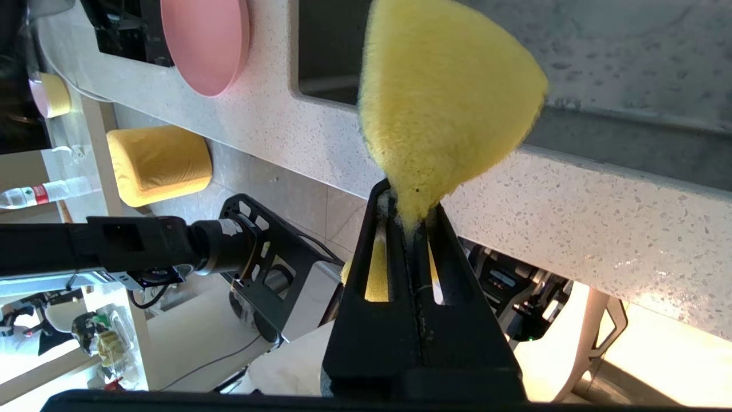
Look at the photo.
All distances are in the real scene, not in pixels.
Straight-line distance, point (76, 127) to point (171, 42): 70.7 centimeters.
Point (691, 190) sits 25.1 centimeters from the camera.
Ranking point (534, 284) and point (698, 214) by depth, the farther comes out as point (534, 284).
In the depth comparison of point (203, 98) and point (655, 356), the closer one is point (203, 98).
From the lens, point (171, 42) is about 56.5 centimeters away.
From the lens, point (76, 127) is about 103.9 centimeters away.
